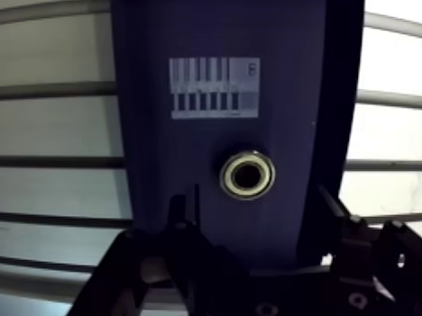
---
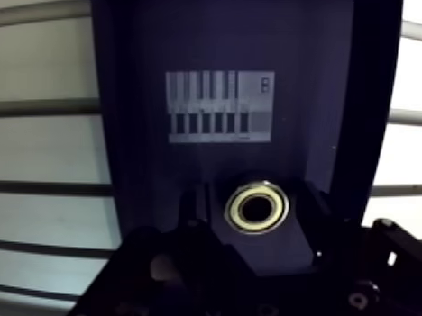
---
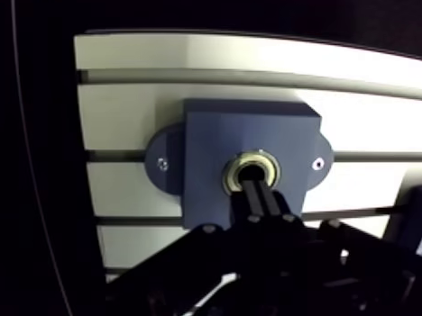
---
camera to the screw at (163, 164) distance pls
20.1cm
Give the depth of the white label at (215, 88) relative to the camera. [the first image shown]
19.2cm
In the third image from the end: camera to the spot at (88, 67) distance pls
18.8cm
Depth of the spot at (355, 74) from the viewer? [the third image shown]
20.1cm
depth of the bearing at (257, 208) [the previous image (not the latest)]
18.0cm
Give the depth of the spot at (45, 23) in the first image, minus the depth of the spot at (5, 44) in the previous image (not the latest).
2.9cm
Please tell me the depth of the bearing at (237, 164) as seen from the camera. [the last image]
18.7cm
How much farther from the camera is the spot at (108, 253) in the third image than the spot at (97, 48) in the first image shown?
5.7cm
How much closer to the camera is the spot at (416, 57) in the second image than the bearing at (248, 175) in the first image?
5.2cm
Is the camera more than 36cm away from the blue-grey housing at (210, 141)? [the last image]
no
